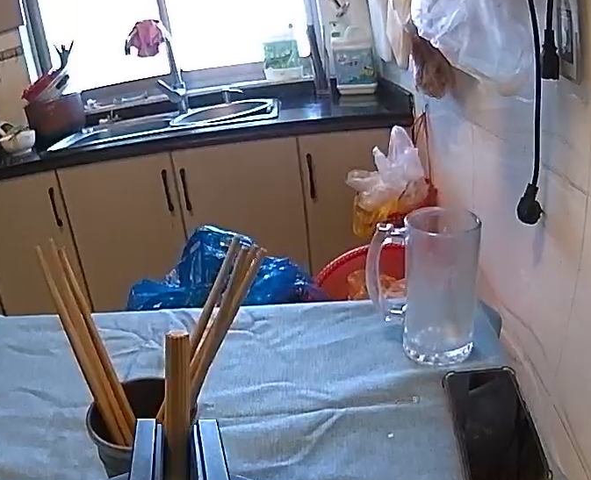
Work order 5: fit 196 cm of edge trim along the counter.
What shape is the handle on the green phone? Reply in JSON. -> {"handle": null, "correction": "The phone is black and has no handle."}
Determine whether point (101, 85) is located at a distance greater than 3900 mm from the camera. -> No
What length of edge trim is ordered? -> The work order calls for 196 cm of edge trim.
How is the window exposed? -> The window is overexposed, so it looks almost pure white.
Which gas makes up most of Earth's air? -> Nitrogen
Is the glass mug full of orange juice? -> No, the glass mug looks empty.
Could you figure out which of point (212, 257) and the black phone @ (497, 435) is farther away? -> Point (212, 257)
